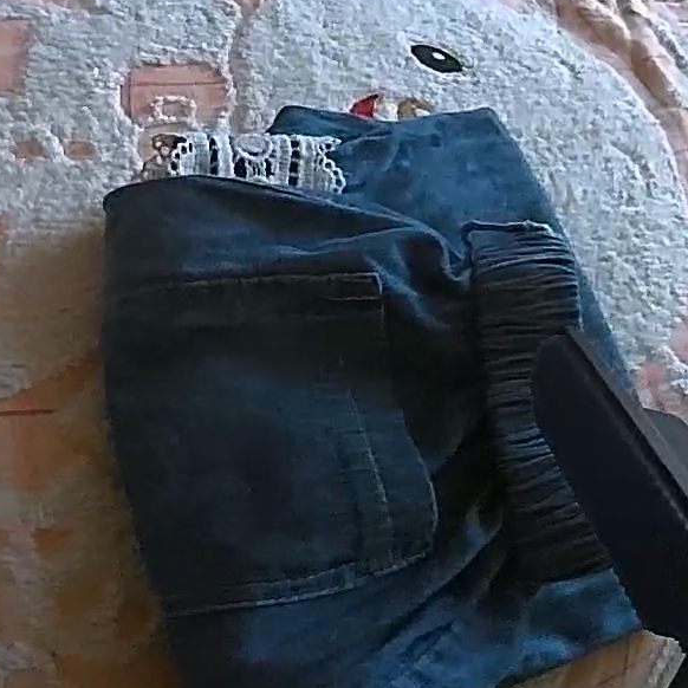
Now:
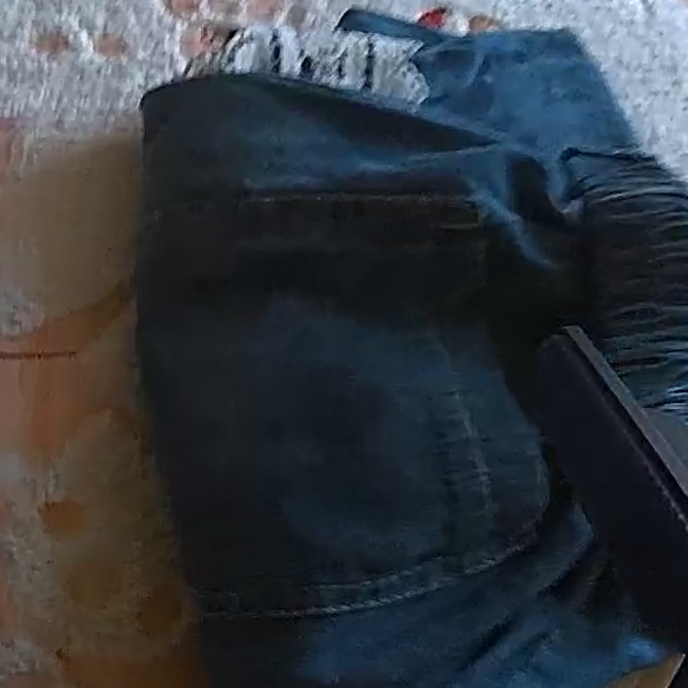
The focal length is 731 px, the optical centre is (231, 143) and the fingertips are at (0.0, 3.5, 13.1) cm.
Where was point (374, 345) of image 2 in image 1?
[292, 396]
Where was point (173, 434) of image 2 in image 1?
[134, 472]
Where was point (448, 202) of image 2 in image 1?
[352, 279]
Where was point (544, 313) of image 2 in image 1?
[438, 365]
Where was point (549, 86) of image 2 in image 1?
[464, 165]
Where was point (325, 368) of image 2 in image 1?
[252, 416]
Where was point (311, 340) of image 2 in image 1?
[240, 395]
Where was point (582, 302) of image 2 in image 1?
[470, 354]
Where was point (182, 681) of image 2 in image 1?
[154, 676]
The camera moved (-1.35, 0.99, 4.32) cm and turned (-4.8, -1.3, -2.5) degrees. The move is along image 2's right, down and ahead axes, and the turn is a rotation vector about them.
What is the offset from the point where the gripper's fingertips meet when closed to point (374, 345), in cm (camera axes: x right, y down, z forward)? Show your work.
Same point in image 1: (292, 396)
Lens distortion: small
With the camera's turn undone = (292, 396) rotated by (4.8, 1.3, 2.5) degrees = (297, 332)
Parallax in x = 297 − 374 = -77 px
Pixels from centre = 297 − 231 = 66 px
Depth = (focal length × move right − pixels from centre × move ahead) ÷ parallax = (731 × (-1.35) − 66 × 4.32) ÷ (-77) = (-986.85 − 285.12) ÷ (-77) = -1271.97 ÷ (-77) = 16.5 cm
Right of the camera ≈ 3.4 cm
Down from the camera ≈ 4.8 cm
From the fingertips = (right, down, depth) − fingertips = (3.4, 4.8, 16.5) − (0.0, 3.5, 13.1) = (3.4, 1.3, 3.4) cm
Is that point where the fingertips would close? no
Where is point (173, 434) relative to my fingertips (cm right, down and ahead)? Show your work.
Same point in image 1: (134, 472)
Lens distortion: too large to triangulate
Estimated depth ≈ 15.3 cm
Right of the camera ≈ -1.3 cm
Down from the camera ≈ 6.5 cm
From the fingertips = (right, down, depth) − fingertips = (-1.3, 6.5, 15.3) − (0.0, 3.5, 13.1) = (-1.3, 3.0, 2.2) cm
Is that point where the fingertips would close? no
